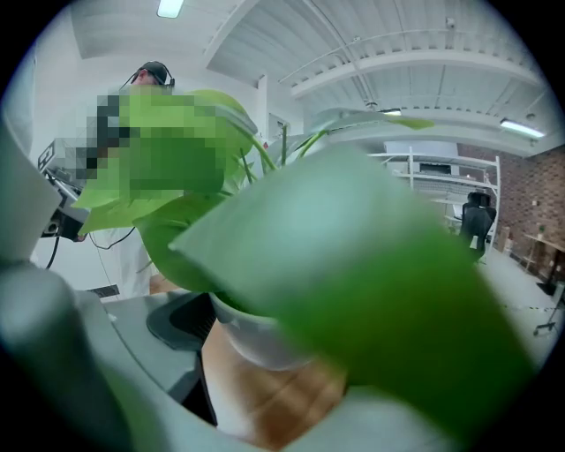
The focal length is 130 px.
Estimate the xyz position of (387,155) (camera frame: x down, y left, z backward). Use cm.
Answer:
(-140.0, -216.7, -212.6)

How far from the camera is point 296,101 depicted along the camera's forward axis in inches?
78.29

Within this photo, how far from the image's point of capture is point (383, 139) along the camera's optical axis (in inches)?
100.81

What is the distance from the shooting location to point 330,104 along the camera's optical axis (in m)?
2.193

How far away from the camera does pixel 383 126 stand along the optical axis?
2.326m

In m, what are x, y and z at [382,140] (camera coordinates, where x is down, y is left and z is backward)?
(-2.186, -2.642, -2.666)

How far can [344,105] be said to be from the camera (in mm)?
2143

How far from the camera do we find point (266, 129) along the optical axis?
1.671 m

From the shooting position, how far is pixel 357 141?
117.95 inches

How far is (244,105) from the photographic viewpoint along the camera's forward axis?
1.559m

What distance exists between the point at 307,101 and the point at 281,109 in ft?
3.094

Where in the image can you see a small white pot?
[255,340]
